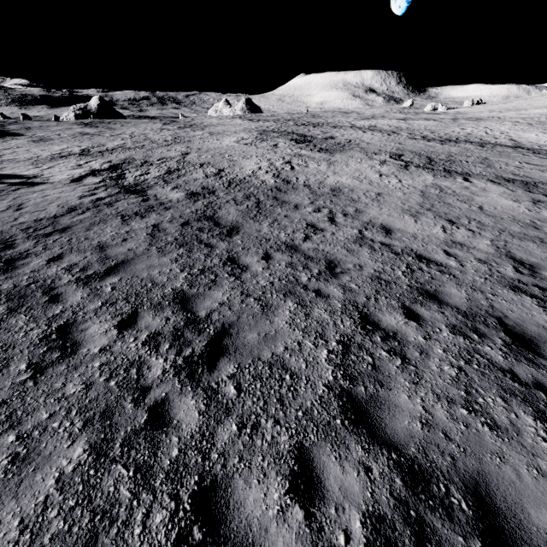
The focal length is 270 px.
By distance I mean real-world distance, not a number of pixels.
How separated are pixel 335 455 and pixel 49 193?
16939 mm

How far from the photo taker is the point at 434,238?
9734 millimetres

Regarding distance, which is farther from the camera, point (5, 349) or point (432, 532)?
point (5, 349)

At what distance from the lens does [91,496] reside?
2791 millimetres

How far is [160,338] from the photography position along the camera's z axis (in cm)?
491

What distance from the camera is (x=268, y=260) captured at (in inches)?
314

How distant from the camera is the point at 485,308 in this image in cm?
627

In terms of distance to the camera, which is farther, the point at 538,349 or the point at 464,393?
the point at 538,349

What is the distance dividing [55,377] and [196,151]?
85.9 ft

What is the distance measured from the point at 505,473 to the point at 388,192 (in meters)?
13.7

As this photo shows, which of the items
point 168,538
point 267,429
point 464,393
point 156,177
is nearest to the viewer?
point 168,538

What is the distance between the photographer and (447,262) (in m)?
8.17

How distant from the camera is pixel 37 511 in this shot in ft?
8.70

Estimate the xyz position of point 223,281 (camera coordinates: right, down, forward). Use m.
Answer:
(-1.24, 0.20, 6.79)

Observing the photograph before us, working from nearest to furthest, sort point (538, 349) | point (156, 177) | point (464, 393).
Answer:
point (464, 393) → point (538, 349) → point (156, 177)

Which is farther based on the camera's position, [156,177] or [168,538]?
[156,177]

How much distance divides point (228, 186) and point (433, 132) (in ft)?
130

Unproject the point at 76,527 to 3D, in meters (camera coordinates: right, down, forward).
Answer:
(-1.85, 2.38, 2.56)

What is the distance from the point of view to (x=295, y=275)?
721 centimetres

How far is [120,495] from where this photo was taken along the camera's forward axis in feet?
9.23

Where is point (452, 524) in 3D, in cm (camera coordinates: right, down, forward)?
(179, 251, 274)

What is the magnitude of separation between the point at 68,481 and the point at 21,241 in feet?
28.1

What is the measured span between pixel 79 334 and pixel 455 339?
700cm
